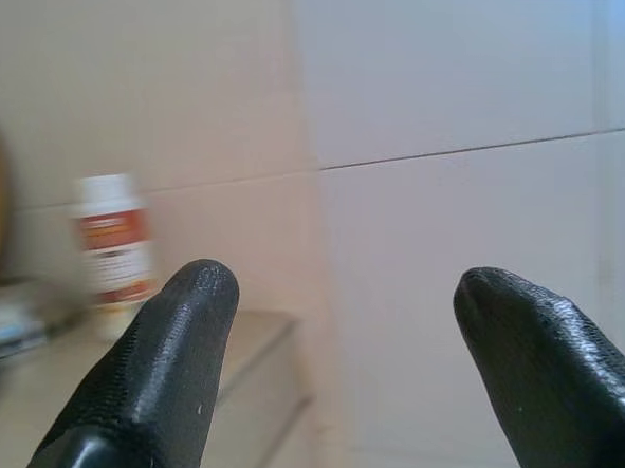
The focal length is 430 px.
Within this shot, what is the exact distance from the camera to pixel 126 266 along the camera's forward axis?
383 millimetres

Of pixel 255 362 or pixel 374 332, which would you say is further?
pixel 374 332

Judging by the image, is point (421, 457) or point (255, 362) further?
point (421, 457)

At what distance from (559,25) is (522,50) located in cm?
2.8

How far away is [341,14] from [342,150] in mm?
113

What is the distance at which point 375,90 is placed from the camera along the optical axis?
0.363 meters

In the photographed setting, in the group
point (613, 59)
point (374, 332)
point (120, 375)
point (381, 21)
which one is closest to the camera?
point (120, 375)

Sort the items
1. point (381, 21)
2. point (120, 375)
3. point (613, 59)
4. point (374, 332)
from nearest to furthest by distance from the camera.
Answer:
point (120, 375)
point (613, 59)
point (381, 21)
point (374, 332)

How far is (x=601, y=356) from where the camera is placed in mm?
61

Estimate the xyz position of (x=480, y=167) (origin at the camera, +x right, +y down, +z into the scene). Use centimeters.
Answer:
(13.7, -5.4, 34.6)

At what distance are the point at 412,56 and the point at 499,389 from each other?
322mm

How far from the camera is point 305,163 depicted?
0.399 meters

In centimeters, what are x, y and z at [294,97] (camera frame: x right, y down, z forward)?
(-1.6, -12.4, 39.0)

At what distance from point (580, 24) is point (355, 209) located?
21.9cm

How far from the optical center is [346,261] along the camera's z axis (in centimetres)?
40.4

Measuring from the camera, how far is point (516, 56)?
321 millimetres

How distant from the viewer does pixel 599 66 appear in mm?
304

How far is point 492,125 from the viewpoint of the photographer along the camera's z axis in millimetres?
337

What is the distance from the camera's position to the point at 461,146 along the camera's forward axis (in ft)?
1.142

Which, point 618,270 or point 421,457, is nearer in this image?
point 618,270

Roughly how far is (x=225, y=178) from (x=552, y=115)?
0.292m

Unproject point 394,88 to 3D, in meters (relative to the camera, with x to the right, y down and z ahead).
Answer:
(0.069, -0.122, 0.357)
